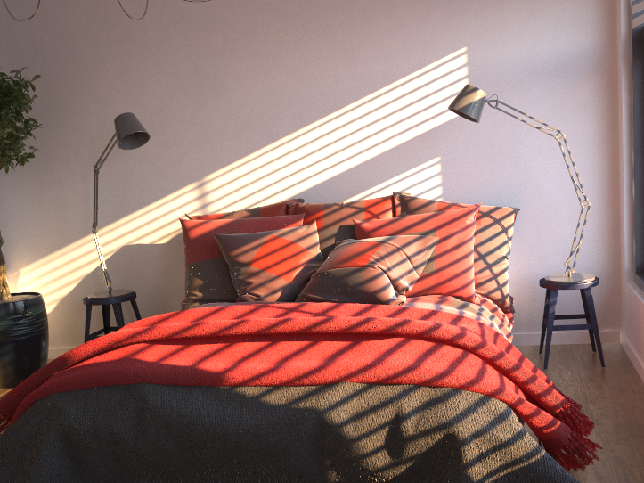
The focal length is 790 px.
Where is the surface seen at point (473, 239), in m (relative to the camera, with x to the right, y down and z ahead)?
(0.85, -0.01, 4.38)

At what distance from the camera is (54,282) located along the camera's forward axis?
562 cm

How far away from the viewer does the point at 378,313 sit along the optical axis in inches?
134

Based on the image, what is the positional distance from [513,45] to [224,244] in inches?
82.3

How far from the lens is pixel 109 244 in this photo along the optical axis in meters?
5.50

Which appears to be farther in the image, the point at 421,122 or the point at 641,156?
the point at 421,122

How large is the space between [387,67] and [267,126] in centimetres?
86

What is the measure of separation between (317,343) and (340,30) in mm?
2488

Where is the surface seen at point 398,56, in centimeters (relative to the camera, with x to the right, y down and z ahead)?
(47, -113, 491)

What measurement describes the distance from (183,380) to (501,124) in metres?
2.71

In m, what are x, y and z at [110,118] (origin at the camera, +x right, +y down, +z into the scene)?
(-1.39, -0.81, 5.38)

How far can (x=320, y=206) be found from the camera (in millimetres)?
4870

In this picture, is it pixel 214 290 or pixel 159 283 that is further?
pixel 159 283

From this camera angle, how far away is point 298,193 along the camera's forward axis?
516 cm

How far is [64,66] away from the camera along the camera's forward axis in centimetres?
540

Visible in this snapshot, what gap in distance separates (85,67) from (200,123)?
87 centimetres

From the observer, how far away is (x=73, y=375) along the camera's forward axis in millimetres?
3201

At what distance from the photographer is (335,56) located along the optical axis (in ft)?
16.4

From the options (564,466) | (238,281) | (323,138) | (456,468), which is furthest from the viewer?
(323,138)

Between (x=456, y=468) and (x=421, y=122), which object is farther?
(x=421, y=122)

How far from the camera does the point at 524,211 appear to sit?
15.9ft

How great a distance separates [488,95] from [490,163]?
1.34 ft

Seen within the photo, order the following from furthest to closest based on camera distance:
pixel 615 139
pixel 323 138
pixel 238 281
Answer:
pixel 323 138 > pixel 615 139 > pixel 238 281
